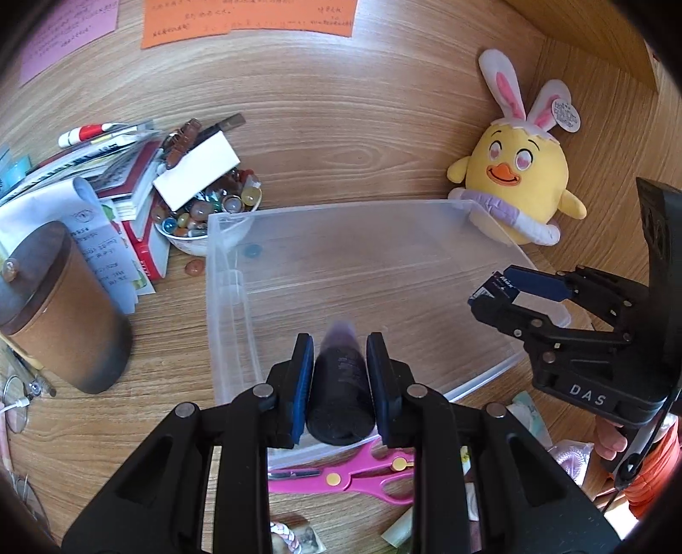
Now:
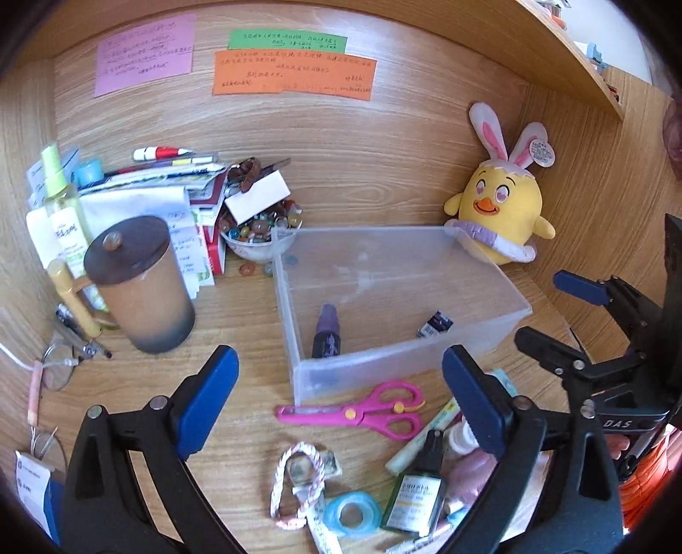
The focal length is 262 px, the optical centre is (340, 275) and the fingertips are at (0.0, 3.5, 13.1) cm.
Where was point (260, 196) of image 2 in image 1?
[198, 171]
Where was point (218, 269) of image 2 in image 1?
[156, 273]
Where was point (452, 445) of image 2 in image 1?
[467, 515]
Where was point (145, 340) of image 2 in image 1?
[76, 381]
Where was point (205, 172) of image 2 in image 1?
[116, 149]
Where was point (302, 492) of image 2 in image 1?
out of view
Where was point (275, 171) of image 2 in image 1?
[216, 133]
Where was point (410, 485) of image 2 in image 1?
out of view
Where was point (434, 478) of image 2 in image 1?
out of view
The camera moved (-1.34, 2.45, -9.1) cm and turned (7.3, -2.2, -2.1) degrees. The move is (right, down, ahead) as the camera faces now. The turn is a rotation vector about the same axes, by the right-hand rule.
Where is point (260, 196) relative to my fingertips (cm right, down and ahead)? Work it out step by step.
Match in image 1: (198, 171)
Lens distortion: too large to triangulate
Estimated depth ≈ 28.3 cm
Right of the camera ≈ -9.3 cm
Down from the camera ≈ -9.1 cm
From the fingertips = (right, down, depth) - fingertips = (-9.3, -9.1, 28.3) - (0.0, 3.5, 13.1) = (-9.3, -12.6, 15.2) cm
Between the fingers? no
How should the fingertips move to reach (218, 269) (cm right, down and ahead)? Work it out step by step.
Match in image 1: (156, 273)
Lens distortion: too large to triangulate
Estimated depth ≈ 29.2 cm
Right of the camera ≈ -14.7 cm
Down from the camera ≈ -0.7 cm
From the fingertips = (right, down, depth) - fingertips = (-14.7, -0.7, 29.2) - (0.0, 3.5, 13.1) = (-14.7, -4.2, 16.1) cm
Between the fingers? no
